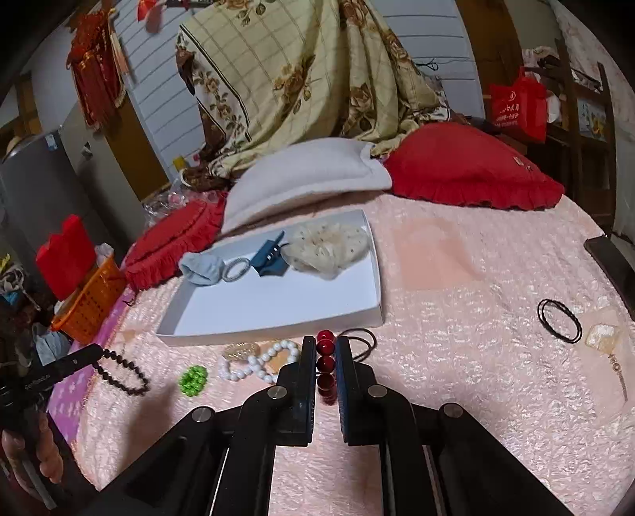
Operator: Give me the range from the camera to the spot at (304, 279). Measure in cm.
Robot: I'd estimate 34.1 cm.
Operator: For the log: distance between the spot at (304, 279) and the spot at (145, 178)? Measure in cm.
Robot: Approximately 146.0 cm.
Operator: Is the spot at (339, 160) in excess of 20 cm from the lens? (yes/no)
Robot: yes
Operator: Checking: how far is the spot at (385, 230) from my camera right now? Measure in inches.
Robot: 14.4 in from the camera.
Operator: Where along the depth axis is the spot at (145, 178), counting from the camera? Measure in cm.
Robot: That's 112.3 cm.
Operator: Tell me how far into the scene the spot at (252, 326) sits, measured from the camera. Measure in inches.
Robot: That's 12.1 in.
